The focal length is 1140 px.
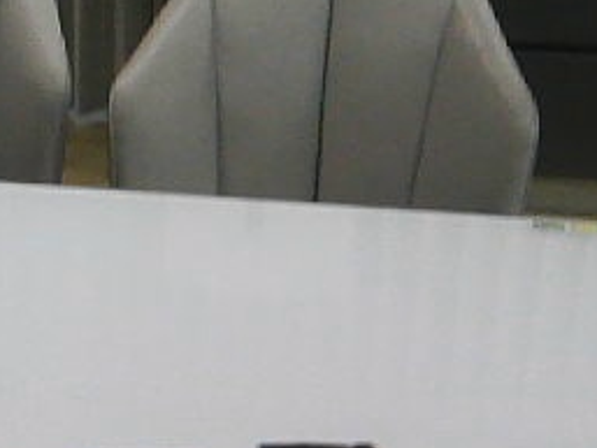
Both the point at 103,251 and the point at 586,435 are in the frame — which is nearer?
the point at 586,435

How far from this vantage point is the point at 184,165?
131.0cm

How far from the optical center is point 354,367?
65.1 cm

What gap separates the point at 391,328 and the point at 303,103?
0.69 m

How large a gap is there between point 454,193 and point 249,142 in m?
0.25

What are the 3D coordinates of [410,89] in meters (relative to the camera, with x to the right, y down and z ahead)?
(0.128, -0.155, 1.335)

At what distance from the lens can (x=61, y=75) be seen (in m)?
1.30

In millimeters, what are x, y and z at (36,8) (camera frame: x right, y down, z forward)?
(-311, -256, 1336)

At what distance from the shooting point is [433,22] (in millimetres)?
1331

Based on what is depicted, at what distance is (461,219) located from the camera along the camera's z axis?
3.012 feet

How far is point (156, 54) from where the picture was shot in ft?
4.22

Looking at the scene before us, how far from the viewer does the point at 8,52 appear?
1.33m

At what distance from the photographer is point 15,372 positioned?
0.61 metres

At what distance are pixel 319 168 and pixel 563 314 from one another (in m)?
0.65

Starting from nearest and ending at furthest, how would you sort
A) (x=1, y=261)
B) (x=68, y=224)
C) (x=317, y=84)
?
1. (x=1, y=261)
2. (x=68, y=224)
3. (x=317, y=84)

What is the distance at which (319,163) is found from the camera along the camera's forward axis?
1.38 m

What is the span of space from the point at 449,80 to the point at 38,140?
0.47m

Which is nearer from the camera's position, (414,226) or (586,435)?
(586,435)

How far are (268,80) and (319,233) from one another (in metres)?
0.52

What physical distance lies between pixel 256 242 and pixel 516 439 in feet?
0.99

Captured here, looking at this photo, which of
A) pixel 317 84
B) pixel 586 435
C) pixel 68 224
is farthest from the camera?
pixel 317 84

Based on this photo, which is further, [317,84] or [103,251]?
[317,84]

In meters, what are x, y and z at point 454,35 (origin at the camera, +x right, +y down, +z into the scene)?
(0.175, -0.213, 1.313)
